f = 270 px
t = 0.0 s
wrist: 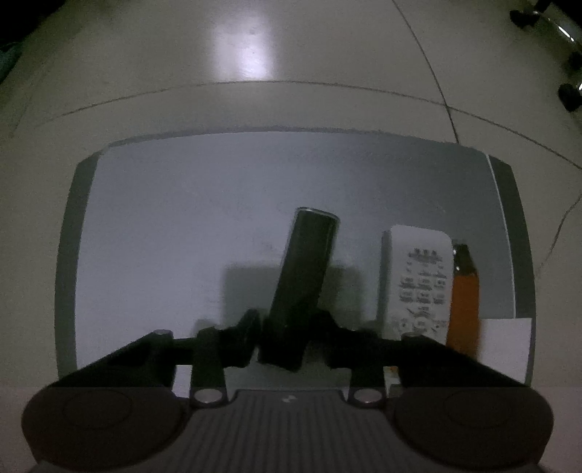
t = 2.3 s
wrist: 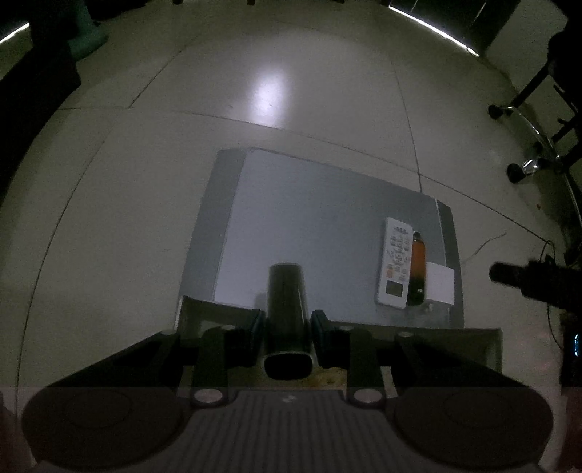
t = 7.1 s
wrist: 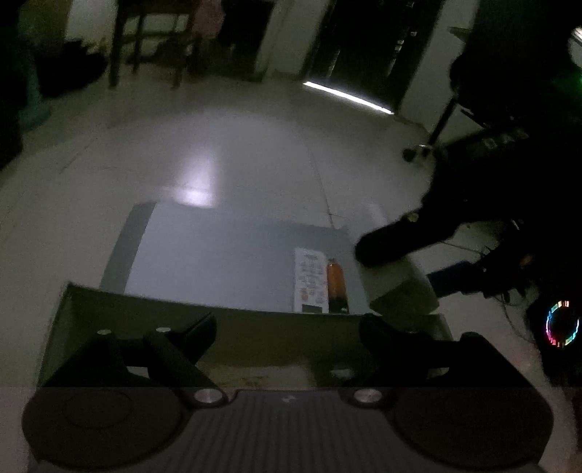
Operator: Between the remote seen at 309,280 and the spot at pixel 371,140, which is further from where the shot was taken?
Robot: spot at pixel 371,140
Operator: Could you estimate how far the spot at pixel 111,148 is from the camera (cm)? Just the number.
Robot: 56.2
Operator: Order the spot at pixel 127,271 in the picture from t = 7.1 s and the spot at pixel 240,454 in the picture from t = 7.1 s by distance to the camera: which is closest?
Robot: spot at pixel 240,454 in the picture from t = 7.1 s
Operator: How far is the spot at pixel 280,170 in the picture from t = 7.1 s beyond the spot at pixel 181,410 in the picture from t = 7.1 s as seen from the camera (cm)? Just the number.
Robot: 62.4
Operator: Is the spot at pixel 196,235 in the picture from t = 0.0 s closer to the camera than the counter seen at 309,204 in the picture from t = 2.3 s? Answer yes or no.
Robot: yes
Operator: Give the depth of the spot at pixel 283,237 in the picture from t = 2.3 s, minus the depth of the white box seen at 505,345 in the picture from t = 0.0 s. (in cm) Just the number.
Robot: 24.1
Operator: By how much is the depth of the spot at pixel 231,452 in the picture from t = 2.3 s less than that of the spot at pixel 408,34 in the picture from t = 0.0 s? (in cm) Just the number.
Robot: 22.4
